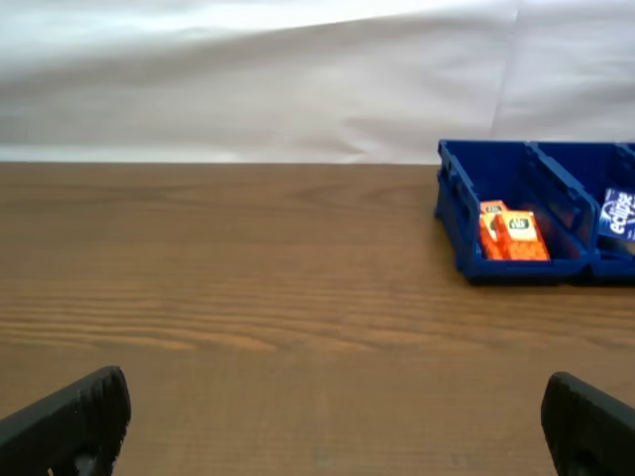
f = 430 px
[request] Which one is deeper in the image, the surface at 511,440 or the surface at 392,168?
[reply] the surface at 392,168
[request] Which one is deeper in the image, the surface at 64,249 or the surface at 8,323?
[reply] the surface at 64,249
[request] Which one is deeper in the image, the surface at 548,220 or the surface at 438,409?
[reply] the surface at 548,220
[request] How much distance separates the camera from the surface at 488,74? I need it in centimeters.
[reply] 52.4 cm
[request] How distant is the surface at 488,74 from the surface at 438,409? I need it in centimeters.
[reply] 42.2 cm
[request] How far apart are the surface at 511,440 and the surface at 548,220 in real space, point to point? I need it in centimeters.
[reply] 22.1 cm
